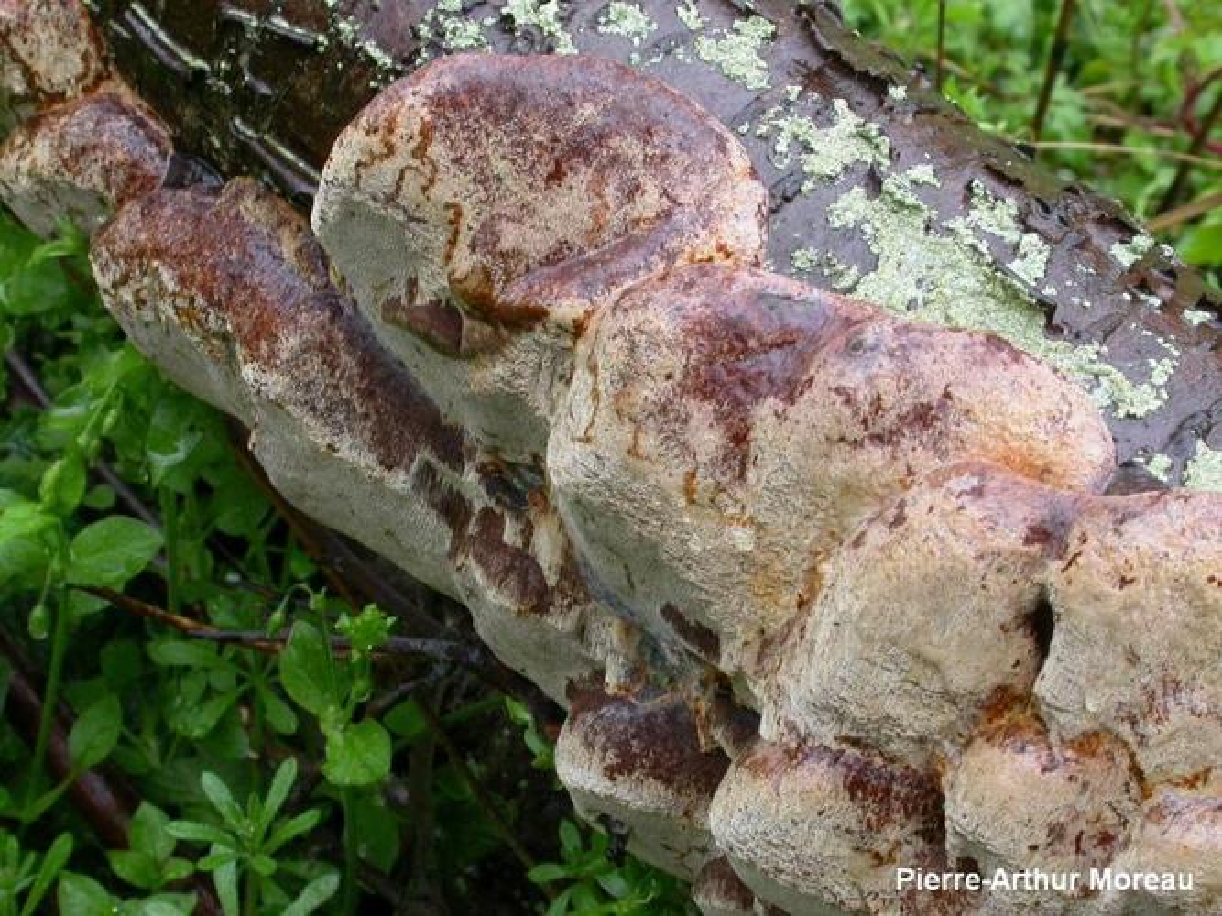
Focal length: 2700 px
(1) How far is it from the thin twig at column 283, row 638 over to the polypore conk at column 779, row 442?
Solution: 144 mm
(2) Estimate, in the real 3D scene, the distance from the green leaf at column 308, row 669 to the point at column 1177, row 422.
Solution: 136 mm
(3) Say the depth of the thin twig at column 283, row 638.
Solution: 440 mm
